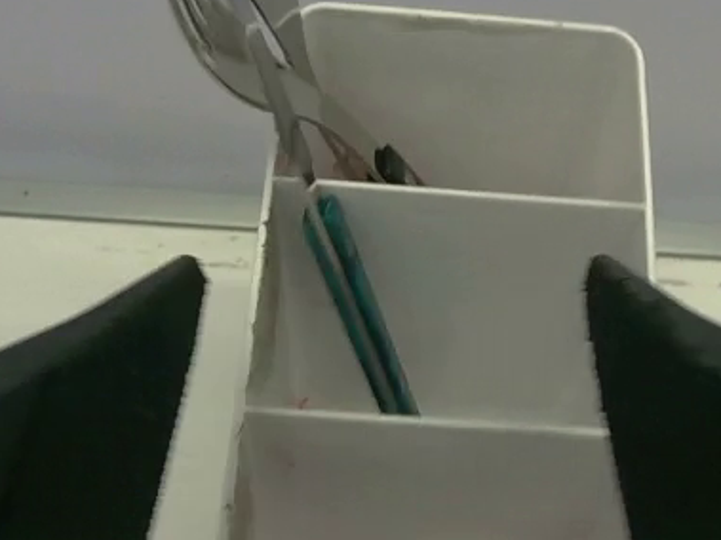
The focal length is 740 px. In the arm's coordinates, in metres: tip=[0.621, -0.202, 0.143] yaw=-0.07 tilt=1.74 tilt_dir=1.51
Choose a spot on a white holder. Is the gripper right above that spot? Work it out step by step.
White holder: at (468, 518)
Going straight down, the gripper lands at: (374, 514)
Gap right in the picture: about 0.025 m
Gap up in the picture: about -0.006 m
Picture right, in the arm's axes = (cos(yaw), sin(yaw)) = (cos(-0.07), sin(-0.07)) = (0.998, -0.070)
Picture up, in the arm's axes = (-sin(yaw), cos(yaw)) = (0.070, 0.998)
Move = gap right * picture right + gap up * picture up = 0.025 * (0.998, -0.070) + (-0.006) * (0.070, 0.998) = (0.025, -0.008) m
Goal = tip + move = (0.621, -0.202) + (0.025, -0.008) = (0.646, -0.210) m
Distance to move = sqrt(0.025^2 + (-0.008)^2) = 0.026 m
Lined up (within 0.02 m)? 0.026 >= 0.02, so no
